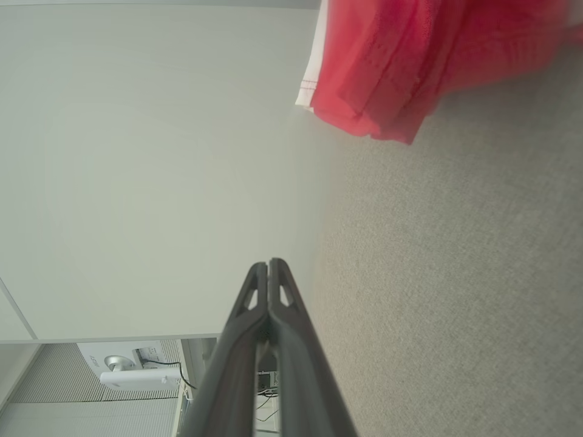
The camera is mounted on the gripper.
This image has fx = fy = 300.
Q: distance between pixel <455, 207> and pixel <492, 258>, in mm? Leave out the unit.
35
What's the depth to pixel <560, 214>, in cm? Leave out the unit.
12.1
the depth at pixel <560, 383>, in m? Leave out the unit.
0.121
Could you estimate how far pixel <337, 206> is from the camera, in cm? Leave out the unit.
36.3
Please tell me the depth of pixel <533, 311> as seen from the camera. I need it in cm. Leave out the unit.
13.2
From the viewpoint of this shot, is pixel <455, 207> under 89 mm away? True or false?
False.
